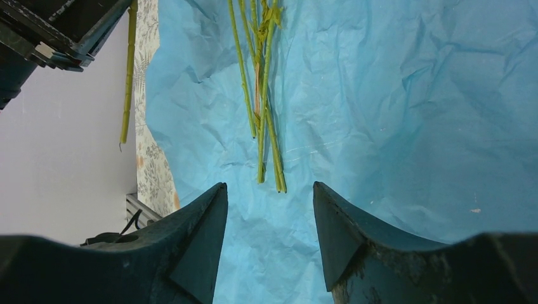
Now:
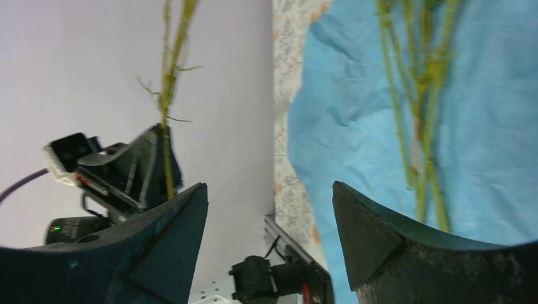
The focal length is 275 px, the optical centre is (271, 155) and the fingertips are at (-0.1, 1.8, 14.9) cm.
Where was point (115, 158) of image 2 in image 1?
out of view
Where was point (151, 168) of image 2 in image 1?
out of view
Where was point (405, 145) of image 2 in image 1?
[249, 95]
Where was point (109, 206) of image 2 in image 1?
out of view
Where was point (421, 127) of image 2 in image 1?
[260, 76]
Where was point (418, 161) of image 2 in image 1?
[259, 107]
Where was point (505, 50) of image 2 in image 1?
[315, 8]
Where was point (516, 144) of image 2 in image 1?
[323, 86]
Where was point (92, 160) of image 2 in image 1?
out of view
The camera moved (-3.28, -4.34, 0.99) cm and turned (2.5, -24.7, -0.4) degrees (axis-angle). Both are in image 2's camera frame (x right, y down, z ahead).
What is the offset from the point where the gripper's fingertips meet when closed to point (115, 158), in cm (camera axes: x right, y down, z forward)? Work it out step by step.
Match in image 1: out of view, so can't triangulate
Depth by eye ≈ 27.8 cm
Right of the camera ≈ -16.0 cm
Down from the camera ≈ 0.3 cm
From the fingertips = (right, down, depth) - fingertips = (-16.0, 0.3, 27.8) - (-0.1, 1.8, 14.9) = (-15.9, -1.5, 12.9) cm
Would the fingertips close on that exact spot? no
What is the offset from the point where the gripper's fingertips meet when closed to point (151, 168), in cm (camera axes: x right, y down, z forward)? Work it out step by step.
Match in image 1: out of view, so can't triangulate
Depth by eye ≈ 26.3 cm
Right of the camera = (x - centre x) · depth / focal length = (151 - 271) · 26.3 / 275 = -11.5 cm
Down from the camera = (y - centre y) · depth / focal length = (168 - 155) · 26.3 / 275 = 1.2 cm
From the fingertips = (right, down, depth) - fingertips = (-11.5, 1.2, 26.3) - (-0.1, 1.8, 14.9) = (-11.4, -0.6, 11.4) cm
Would the fingertips close on that exact spot? no
